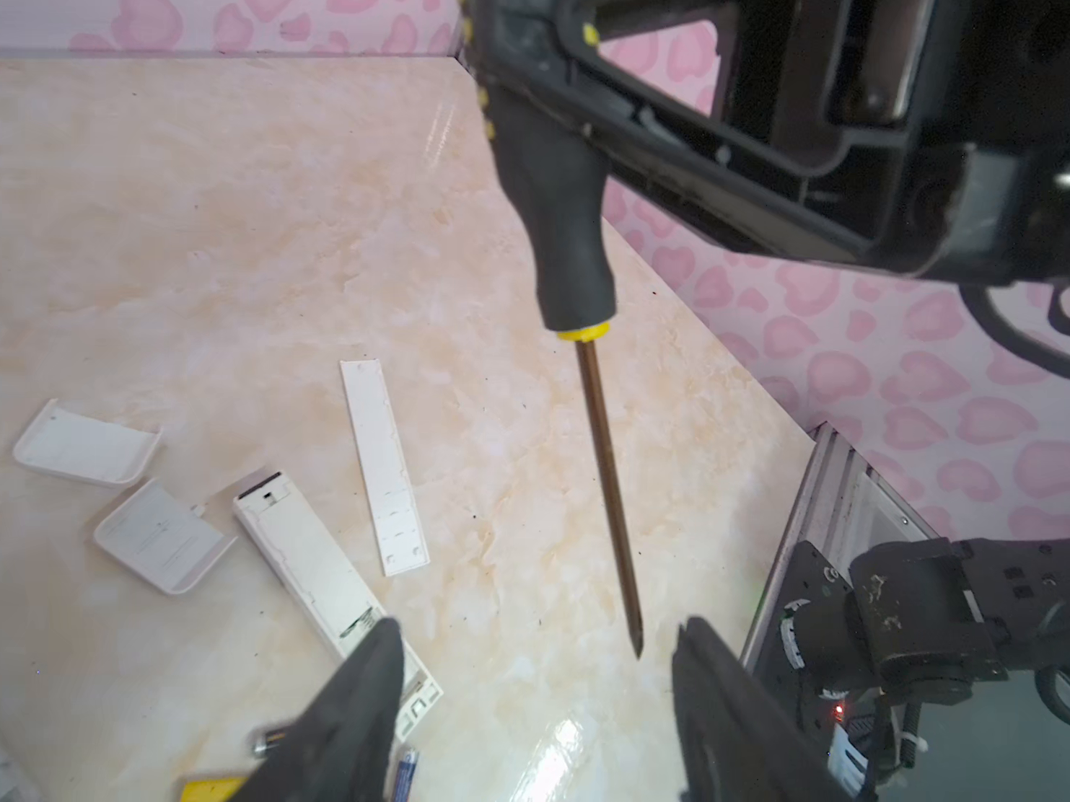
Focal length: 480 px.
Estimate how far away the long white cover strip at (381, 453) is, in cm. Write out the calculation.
Physical size ≈ 15.0 cm
Opposite edges: (361, 359), (407, 571)
Size in the image = sqrt((407 - 361)^2 + (571 - 359)^2) = 217 px
Depth = focal length * physical size / size in the image = 480 * 15.0 / 217 = 33.2 cm
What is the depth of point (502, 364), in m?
0.438
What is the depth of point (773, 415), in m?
0.595
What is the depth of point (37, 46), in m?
0.408
